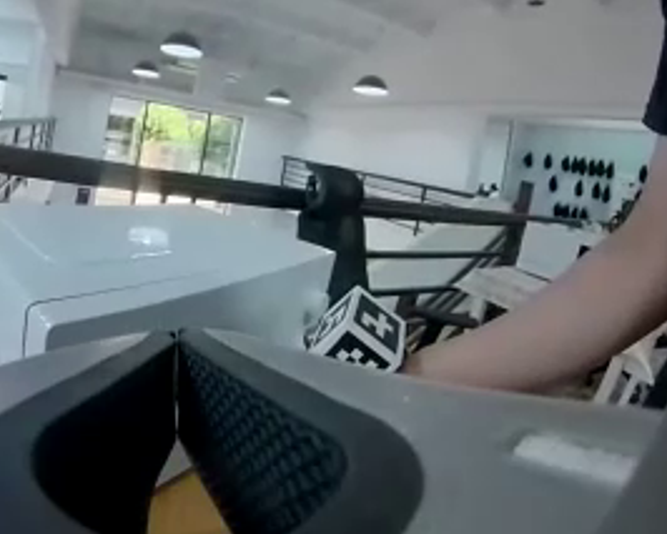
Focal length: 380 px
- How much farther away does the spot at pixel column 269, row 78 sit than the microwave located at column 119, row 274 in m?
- 5.27 m
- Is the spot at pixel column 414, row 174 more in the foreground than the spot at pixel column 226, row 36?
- no
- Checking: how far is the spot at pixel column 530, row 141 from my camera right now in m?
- 6.14 m
